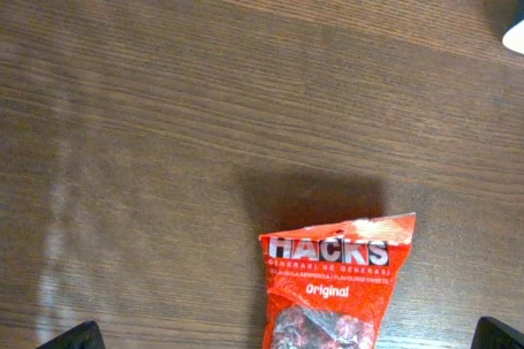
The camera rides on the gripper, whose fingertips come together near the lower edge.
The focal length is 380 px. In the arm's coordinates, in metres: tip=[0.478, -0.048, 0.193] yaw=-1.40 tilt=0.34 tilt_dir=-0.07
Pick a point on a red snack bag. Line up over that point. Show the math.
Red snack bag: pixel (332, 263)
Where the gripper would land: (268, 219)
Error right in the image ≈ 0.045 m
Error up in the image ≈ -0.028 m
Image right, in the arm's axes = (cos(yaw), sin(yaw)) = (cos(-1.40), sin(-1.40)) = (0.170, -0.985)
Image up, in the arm's axes = (-sin(yaw), cos(yaw)) = (0.985, 0.170)
Move = error right × image right + error up × image up = 0.045 × (0.170, -0.985) + (-0.028) × (0.985, 0.170) = (-0.020, -0.049) m
Goal = tip + move = (0.478, -0.048) + (-0.020, -0.049) = (0.458, -0.097) m
Length of the move = √((-0.020)² + (-0.049)²) = 0.053 m
Lined up before the move (within 0.02 m)? 0.053 ≥ 0.02, so no
